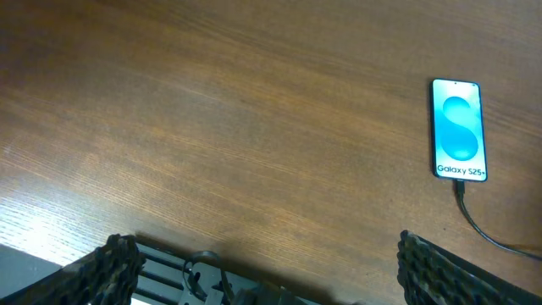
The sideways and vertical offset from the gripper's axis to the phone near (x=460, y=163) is 0.275 metres to the right and 0.116 metres down.
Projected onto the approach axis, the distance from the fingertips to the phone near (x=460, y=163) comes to 0.279 metres.
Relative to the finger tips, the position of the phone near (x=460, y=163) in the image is higher.
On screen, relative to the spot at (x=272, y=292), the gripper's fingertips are higher.
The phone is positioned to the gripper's right.
